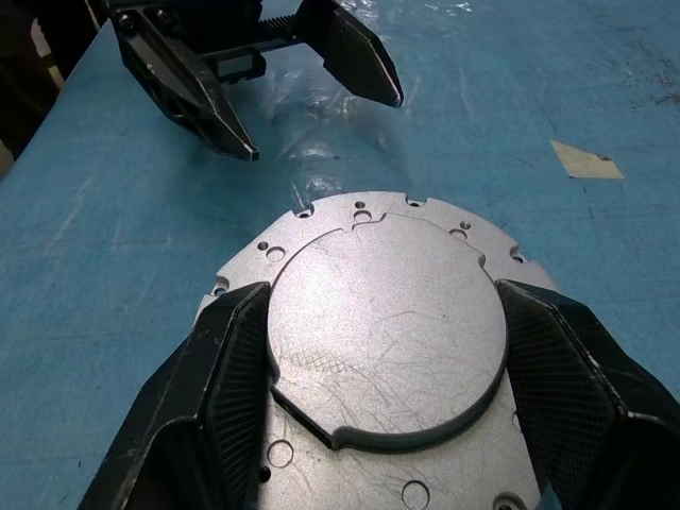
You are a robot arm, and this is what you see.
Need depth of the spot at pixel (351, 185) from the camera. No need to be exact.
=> 20 centimeters
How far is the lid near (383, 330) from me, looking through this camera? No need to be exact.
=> 9 centimeters
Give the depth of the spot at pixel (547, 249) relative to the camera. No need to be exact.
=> 17 centimeters
